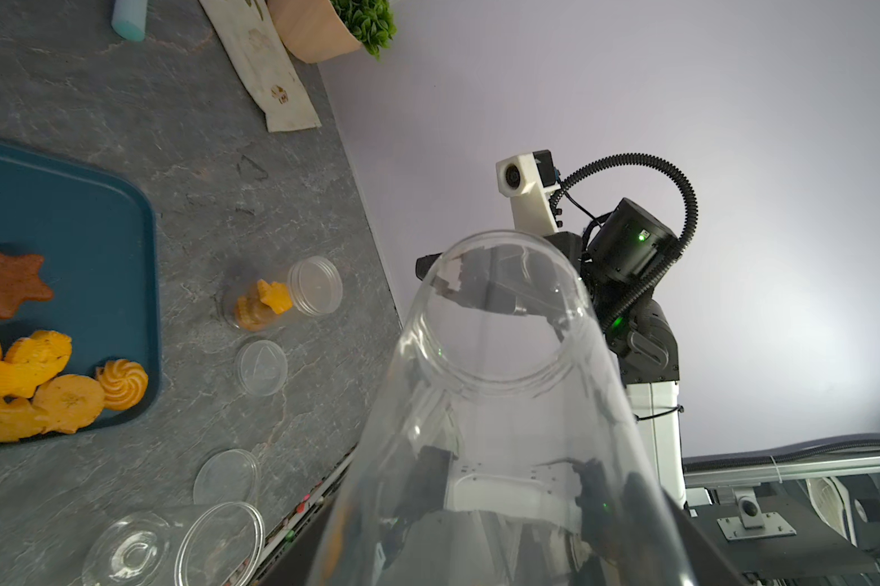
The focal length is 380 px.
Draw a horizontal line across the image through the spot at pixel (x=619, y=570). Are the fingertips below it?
No.

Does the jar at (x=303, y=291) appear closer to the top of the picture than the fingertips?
Yes.

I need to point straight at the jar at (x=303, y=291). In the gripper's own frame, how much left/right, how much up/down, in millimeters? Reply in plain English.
To center the jar at (x=303, y=291) on the tool axis, the gripper moves 200 mm left and 106 mm down.

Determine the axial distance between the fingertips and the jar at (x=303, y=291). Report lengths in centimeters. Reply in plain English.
Projected onto the approach axis, the distance from the fingertips to the jar at (x=303, y=291) comes to 29.7 cm.

